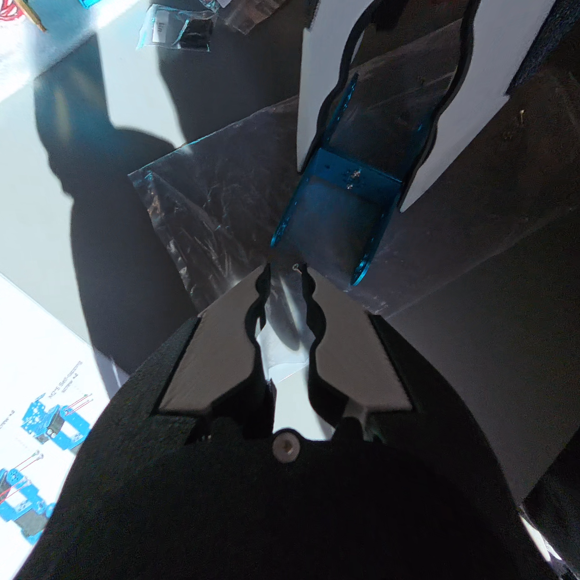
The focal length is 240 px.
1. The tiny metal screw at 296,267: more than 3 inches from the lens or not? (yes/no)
Yes.
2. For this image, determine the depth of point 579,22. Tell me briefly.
I'd say 7.7 inches.
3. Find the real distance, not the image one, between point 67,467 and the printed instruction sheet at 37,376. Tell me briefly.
2.2 inches or so.
